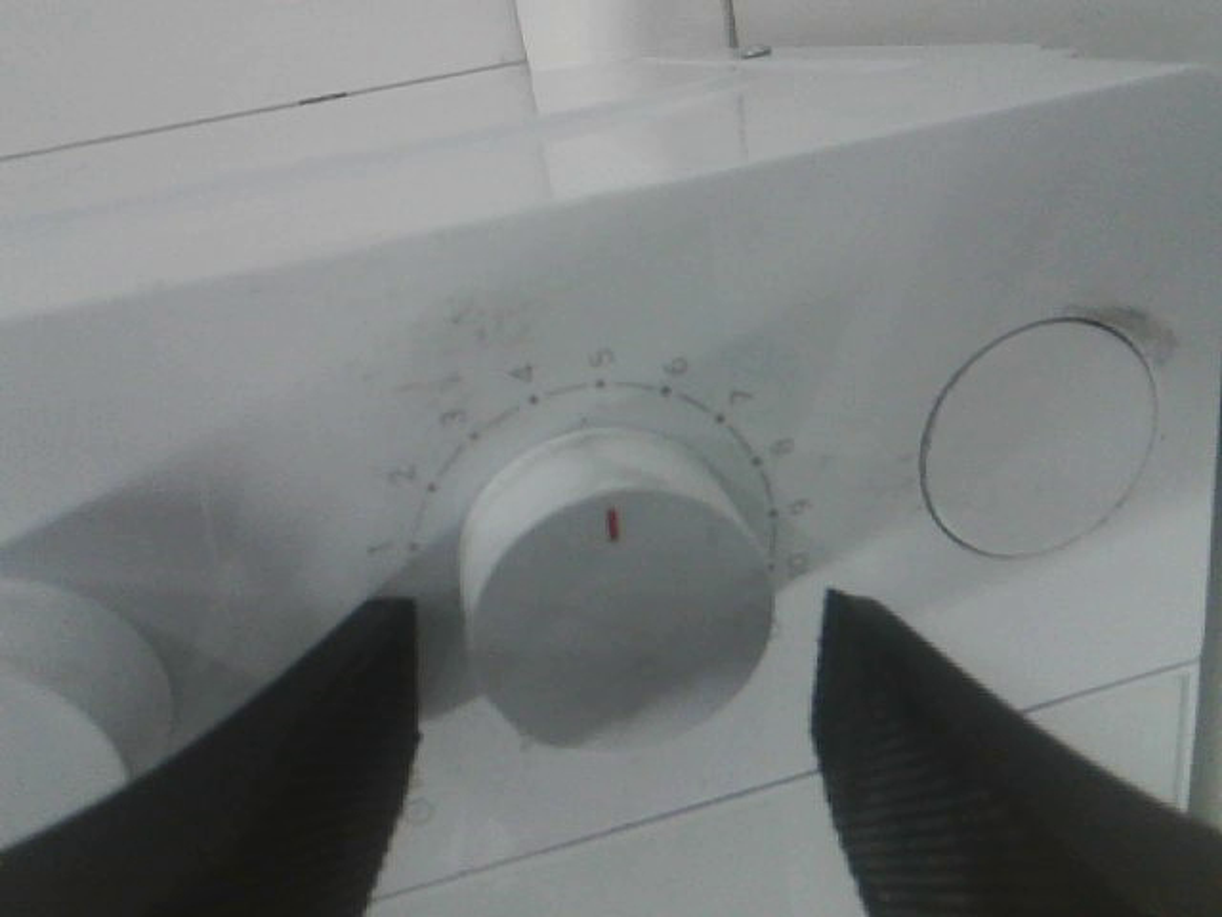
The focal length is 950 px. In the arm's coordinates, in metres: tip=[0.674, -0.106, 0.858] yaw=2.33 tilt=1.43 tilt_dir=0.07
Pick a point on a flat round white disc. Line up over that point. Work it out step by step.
Flat round white disc: pixel (1041, 440)
Going straight down, the gripper lands at: (672, 654)
Error right in the picture ~ -0.018 m, after correcting for the viewing angle (in raw pixels, the point is right of the landing spot)
Error up in the picture ~ -0.001 m
Picture right, in the arm's axes = (cos(yaw), sin(yaw)) = (cos(2.33), sin(2.33)) = (-0.688, 0.725)
Picture up, in the arm's axes = (-sin(yaw), cos(yaw)) = (-0.725, -0.688)
Move = error right * picture right + error up * picture up = -0.018 * (-0.688, 0.725) + (-0.001) * (-0.725, -0.688) = (0.013, -0.012) m
Goal = tip + move = (0.674, -0.106) + (0.013, -0.012) = (0.687, -0.118) m
Distance to move = sqrt(0.013**2 + (-0.012)**2) = 0.018 m
Already lined up (within 0.02 m)? 0.018 < 0.02, so yes
